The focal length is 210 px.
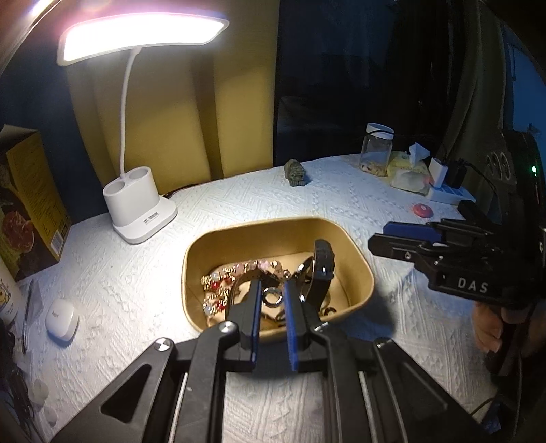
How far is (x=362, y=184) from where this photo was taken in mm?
397

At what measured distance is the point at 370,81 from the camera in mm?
492

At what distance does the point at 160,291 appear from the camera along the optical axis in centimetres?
21.2

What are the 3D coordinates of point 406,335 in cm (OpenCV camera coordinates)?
(15.1, 11.3, 17.4)

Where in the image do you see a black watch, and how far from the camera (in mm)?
(322, 266), 157 mm

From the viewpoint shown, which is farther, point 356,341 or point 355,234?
point 355,234

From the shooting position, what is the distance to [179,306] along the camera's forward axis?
20.1 cm

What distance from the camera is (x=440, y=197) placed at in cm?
35.9

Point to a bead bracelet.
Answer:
[222,283]

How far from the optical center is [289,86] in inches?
17.76

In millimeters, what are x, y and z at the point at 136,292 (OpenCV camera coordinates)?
(-160, 72, 207)

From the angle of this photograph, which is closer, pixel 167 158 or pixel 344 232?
pixel 344 232

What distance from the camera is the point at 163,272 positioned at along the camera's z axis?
232 mm

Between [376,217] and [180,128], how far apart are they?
367 millimetres

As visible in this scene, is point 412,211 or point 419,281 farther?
point 412,211

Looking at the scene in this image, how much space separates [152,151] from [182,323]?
283 mm

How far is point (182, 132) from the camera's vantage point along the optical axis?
0.312 meters

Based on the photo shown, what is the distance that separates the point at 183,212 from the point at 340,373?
0.325 meters

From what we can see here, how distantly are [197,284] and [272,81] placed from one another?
0.330 m
